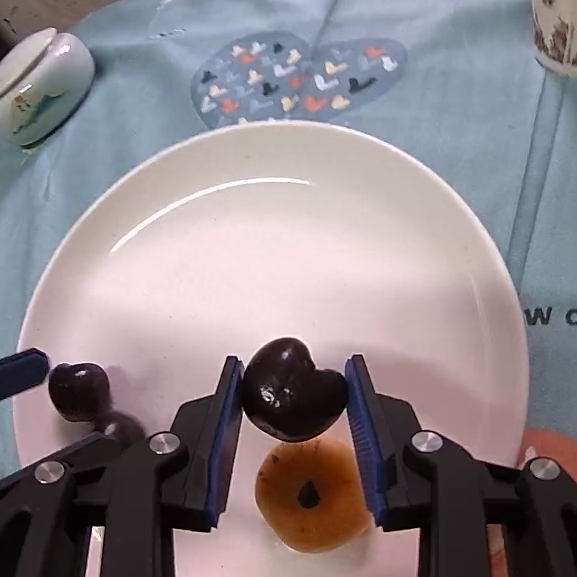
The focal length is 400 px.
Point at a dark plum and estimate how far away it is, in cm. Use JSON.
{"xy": [293, 398], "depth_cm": 10.9}
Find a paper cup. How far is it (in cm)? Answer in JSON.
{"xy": [570, 17], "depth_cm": 16.4}
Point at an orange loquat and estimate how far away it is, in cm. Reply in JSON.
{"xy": [312, 495], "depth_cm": 12.1}
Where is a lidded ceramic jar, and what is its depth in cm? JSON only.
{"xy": [38, 88], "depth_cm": 29.6}
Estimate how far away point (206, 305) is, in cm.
19.8
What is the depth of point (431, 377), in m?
0.150
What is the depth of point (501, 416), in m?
0.119
